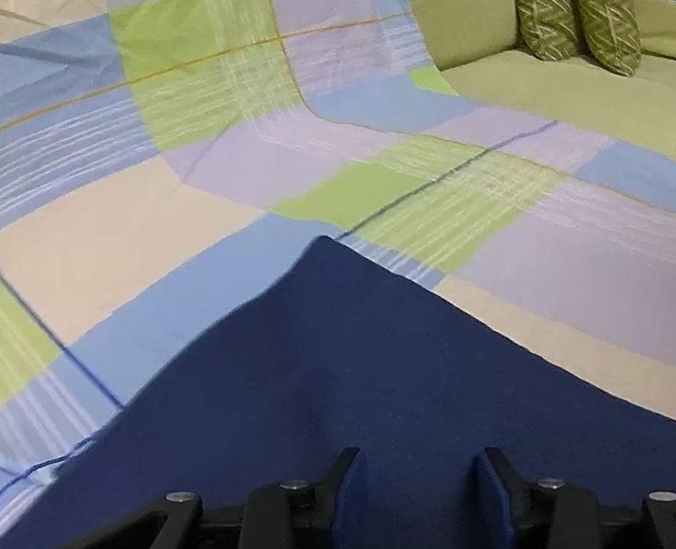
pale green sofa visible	yes
